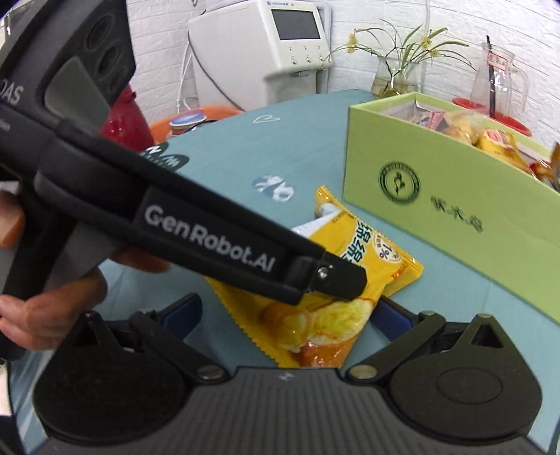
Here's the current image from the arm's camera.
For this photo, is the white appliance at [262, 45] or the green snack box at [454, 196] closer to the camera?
the green snack box

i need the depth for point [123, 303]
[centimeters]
roughly 16.1 cm

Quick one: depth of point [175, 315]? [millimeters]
roughly 97 mm

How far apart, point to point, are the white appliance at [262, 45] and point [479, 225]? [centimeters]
roughly 63.3 cm

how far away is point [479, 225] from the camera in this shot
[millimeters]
roughly 151 mm

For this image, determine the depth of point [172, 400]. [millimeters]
roughly 42 mm

